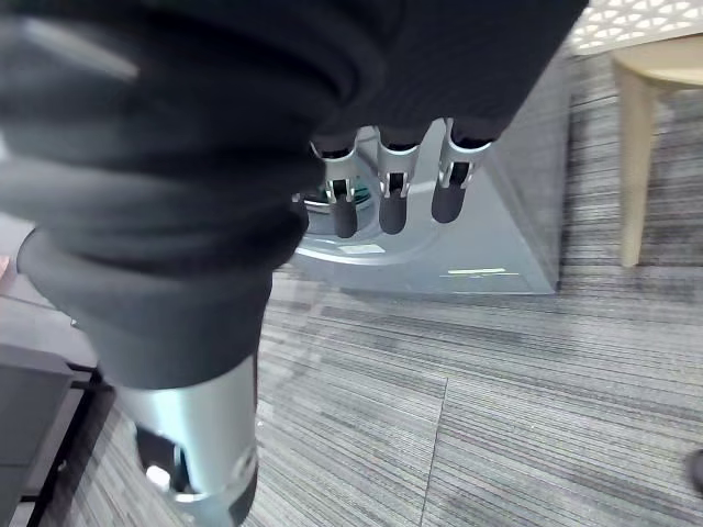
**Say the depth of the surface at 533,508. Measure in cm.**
47.2 centimetres

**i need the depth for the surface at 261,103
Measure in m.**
0.048 metres

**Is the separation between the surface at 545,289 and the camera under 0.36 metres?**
no

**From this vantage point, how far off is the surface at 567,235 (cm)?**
57.7 centimetres

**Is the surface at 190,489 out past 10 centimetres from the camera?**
no

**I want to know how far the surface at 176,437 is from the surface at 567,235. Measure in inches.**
26.2 inches

